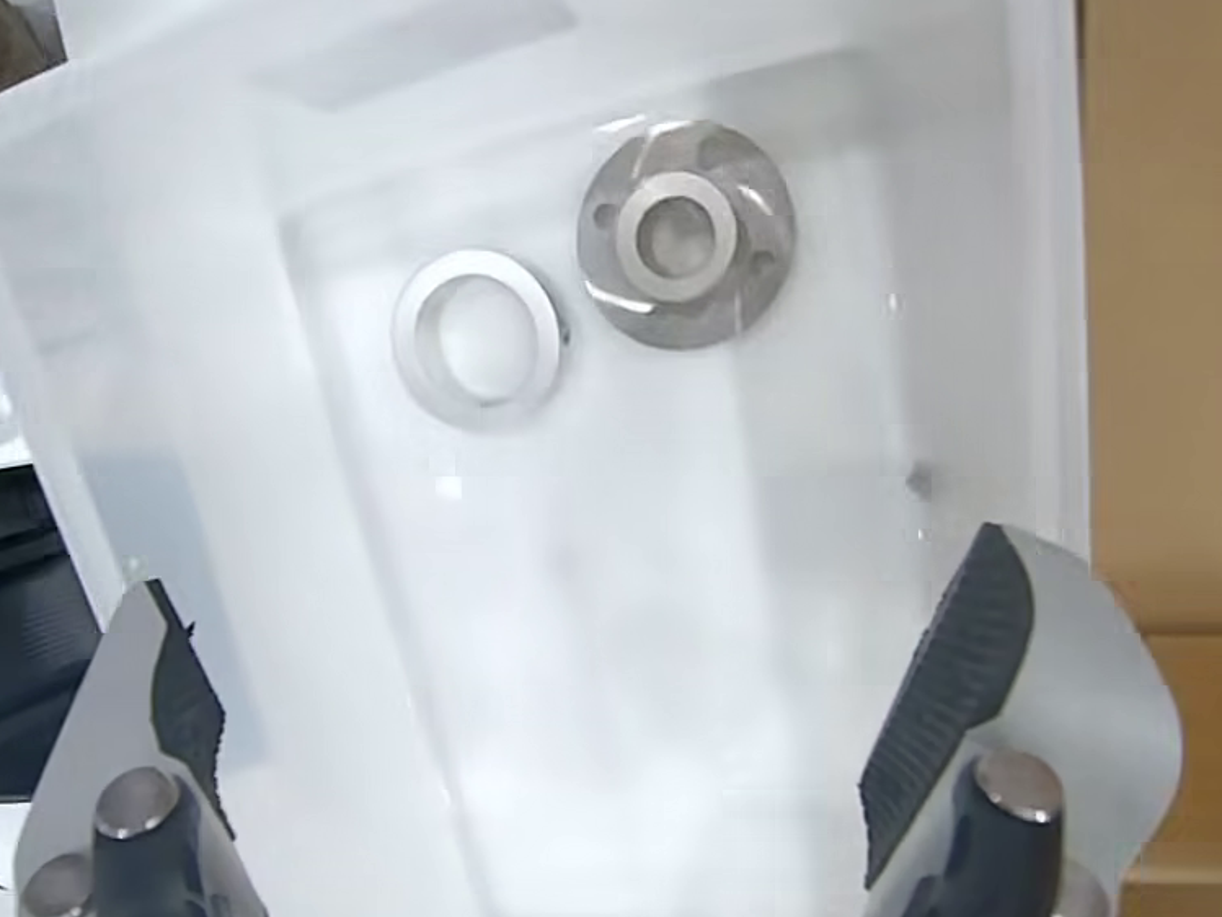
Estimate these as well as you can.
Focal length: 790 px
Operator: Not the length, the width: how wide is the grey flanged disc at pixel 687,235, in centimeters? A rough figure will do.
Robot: 6 centimeters
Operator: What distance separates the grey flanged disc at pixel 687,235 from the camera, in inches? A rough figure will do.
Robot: 8 inches
